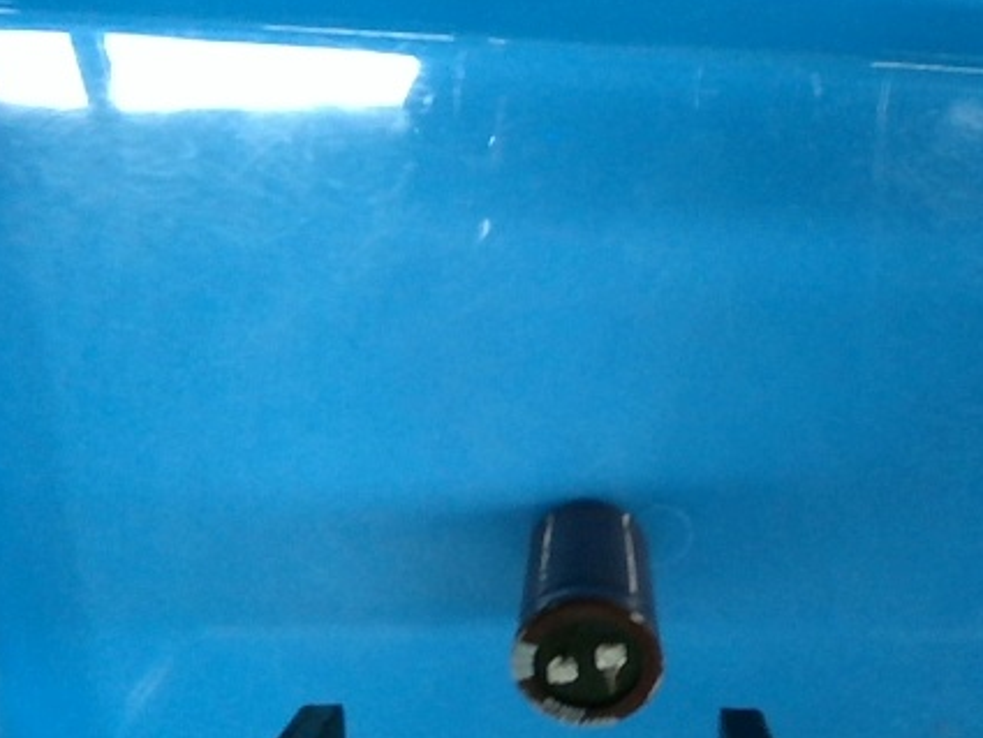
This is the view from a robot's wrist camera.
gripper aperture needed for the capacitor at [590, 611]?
about 2.7 centimetres

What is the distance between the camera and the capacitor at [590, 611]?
about 17.4 centimetres

